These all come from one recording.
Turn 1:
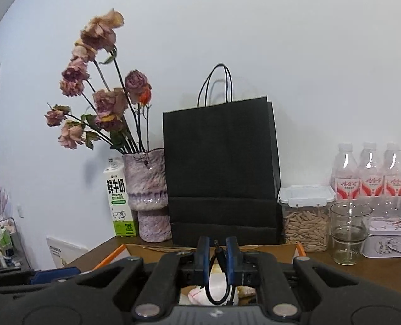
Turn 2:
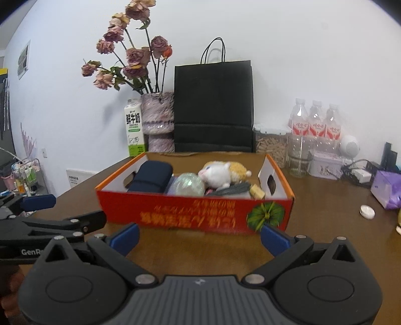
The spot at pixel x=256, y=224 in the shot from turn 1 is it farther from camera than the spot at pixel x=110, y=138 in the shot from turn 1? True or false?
false
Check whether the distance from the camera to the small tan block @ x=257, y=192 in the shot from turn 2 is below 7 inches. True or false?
false
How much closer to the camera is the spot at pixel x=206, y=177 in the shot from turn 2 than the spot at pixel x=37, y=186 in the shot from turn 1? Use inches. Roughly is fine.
28
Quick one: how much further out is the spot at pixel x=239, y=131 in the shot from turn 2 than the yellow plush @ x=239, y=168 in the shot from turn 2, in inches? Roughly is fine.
5
